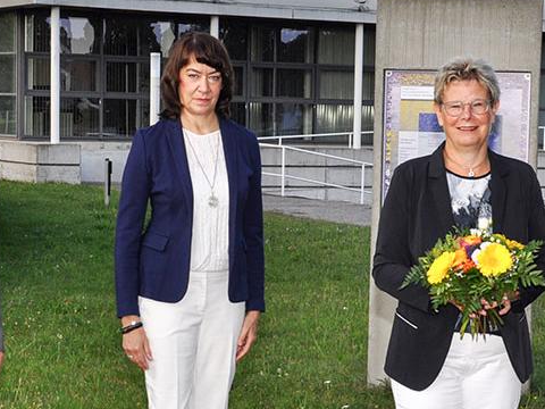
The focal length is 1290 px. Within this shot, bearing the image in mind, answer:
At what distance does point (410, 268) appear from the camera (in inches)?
171

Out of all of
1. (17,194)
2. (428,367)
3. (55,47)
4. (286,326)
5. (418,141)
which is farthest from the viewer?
(55,47)

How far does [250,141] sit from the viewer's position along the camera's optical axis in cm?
505

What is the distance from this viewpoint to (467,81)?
4.30m

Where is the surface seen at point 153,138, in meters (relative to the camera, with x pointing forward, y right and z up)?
(4.82, -0.44, 0.25)

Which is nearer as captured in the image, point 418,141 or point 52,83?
point 418,141

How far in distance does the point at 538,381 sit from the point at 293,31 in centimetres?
2147

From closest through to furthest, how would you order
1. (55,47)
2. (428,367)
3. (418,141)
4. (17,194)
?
(428,367) → (418,141) → (17,194) → (55,47)

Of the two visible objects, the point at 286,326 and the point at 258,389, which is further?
the point at 286,326

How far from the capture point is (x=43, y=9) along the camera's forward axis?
1059 inches

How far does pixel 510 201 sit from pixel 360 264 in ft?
32.7

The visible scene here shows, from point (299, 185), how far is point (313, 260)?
1270 cm

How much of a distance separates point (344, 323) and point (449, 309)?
6113 mm

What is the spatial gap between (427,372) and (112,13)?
23771 mm

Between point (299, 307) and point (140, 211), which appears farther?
point (299, 307)

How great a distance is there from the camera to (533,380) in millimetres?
8119

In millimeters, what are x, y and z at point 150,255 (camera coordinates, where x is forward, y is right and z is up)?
(4768, -446, -185)

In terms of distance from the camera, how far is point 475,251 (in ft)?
13.1

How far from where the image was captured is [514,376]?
428cm

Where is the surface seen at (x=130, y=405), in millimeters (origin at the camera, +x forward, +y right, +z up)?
(7566, -826, -1164)

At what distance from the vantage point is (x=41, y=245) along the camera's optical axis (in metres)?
15.0

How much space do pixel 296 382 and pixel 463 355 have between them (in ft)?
13.3

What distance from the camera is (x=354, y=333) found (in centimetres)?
991
